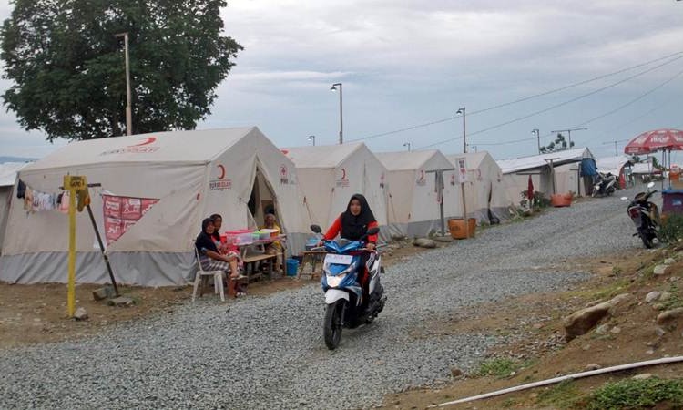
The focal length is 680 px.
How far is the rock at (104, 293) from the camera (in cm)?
1140.6
